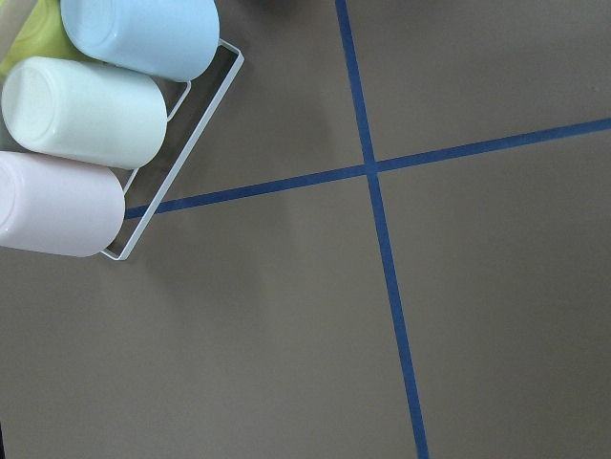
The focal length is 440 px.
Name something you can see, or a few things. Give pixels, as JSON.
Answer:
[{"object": "wire rack", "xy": [180, 159]}]

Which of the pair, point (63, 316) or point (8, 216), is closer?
point (8, 216)

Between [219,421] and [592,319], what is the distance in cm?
34.8

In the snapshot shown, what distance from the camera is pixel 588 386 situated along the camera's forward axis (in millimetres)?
386

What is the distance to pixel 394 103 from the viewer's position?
40.8 cm

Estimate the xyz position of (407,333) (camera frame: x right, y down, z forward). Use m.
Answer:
(0.092, 0.091, 0.402)

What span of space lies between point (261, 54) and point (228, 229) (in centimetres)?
16.7

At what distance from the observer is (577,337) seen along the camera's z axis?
0.388 m

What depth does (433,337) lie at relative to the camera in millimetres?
400

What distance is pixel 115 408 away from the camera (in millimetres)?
425

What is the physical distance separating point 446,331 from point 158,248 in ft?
0.914

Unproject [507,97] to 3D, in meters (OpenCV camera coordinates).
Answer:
(0.181, -0.121, 0.399)

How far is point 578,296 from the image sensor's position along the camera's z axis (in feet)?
1.277

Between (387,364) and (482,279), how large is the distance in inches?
4.52

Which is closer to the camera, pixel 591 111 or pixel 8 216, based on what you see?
pixel 8 216

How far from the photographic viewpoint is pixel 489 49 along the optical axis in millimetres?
402

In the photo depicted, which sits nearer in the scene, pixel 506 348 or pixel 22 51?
pixel 22 51

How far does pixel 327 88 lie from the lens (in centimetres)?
41.4
